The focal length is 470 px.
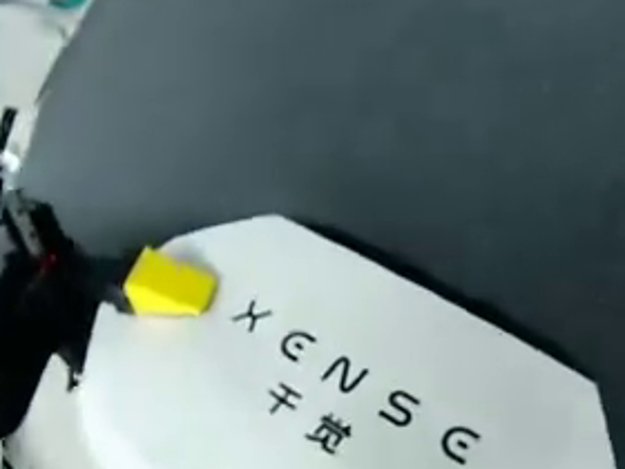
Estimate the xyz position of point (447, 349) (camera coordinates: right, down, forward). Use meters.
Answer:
(0.060, 0.051, 0.197)

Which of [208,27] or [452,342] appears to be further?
[208,27]

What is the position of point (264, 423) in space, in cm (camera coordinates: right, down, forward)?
(-2.1, 7.3, 17.4)

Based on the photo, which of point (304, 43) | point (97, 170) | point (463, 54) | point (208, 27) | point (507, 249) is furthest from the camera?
point (97, 170)

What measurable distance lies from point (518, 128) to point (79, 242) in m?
0.428

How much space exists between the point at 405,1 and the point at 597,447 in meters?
0.294

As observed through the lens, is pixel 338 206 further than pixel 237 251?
Yes

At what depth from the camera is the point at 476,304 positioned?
23.8 centimetres

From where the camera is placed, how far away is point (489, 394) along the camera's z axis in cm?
17.8

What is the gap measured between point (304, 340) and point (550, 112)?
178mm

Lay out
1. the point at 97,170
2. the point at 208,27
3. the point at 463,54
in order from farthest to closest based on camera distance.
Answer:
the point at 97,170 > the point at 208,27 > the point at 463,54

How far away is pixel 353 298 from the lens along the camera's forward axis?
22.3cm

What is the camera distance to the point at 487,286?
23.6 cm

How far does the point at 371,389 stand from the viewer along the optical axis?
0.598ft

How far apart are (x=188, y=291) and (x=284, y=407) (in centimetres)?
7.6

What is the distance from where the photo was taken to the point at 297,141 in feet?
1.040

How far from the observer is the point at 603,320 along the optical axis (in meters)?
0.200

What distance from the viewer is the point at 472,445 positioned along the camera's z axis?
15.9cm

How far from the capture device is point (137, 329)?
0.219 meters

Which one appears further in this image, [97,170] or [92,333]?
[97,170]

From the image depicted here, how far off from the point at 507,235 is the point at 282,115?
0.585 ft

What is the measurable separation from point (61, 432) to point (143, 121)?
2.150 m

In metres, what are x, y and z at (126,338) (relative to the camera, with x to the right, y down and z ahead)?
(-0.094, 0.045, 0.216)
